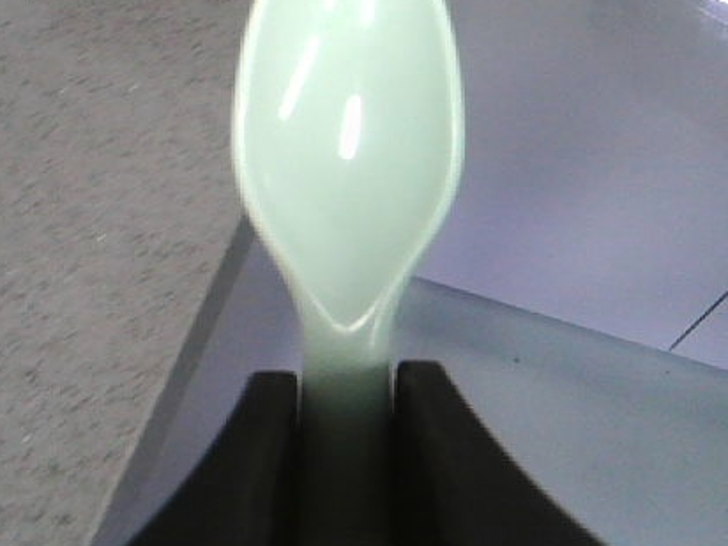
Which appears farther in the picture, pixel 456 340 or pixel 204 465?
pixel 456 340

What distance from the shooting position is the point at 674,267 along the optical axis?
3.198ft

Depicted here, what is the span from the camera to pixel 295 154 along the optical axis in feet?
0.460

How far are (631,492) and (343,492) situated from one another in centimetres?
117.1

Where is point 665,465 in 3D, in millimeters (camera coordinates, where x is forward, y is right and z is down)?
(1211, 404, 257)

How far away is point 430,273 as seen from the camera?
47.83 inches

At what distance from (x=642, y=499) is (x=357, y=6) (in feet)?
3.801

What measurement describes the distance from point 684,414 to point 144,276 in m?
0.996

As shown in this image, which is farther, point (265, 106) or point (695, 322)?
point (695, 322)

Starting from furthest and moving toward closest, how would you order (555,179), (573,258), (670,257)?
1. (573,258)
2. (670,257)
3. (555,179)

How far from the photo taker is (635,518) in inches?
46.62

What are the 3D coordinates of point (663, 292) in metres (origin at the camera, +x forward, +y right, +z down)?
(1.030, 0.348, 0.022)

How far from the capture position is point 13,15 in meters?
0.506

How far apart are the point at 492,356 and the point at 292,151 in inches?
45.41

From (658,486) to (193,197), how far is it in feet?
3.100

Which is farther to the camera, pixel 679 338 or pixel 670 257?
pixel 679 338

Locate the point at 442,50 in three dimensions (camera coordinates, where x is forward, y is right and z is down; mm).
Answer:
(154, 14, -40)

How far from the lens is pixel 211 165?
18.20 inches

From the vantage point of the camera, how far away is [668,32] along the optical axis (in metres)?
0.669

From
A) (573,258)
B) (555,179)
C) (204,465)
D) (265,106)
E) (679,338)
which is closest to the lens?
(204,465)

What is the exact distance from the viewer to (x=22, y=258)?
43.6 centimetres

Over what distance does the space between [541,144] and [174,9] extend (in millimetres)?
446

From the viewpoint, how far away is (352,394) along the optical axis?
0.116 m
